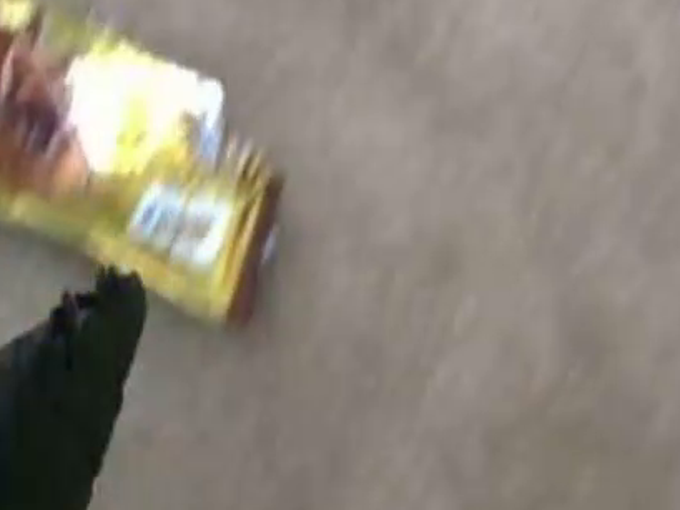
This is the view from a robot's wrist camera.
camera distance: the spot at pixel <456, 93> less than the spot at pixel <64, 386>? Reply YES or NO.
NO
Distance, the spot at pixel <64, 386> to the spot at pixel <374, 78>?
23.5 centimeters
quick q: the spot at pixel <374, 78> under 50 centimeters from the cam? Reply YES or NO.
YES
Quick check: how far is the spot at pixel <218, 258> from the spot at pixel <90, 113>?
5.9 centimeters
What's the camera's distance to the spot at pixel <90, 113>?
28.3 centimeters
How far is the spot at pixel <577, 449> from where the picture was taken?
28.7 centimeters
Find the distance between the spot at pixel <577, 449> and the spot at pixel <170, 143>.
16.5 centimeters
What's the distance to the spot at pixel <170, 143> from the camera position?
28.3 centimeters
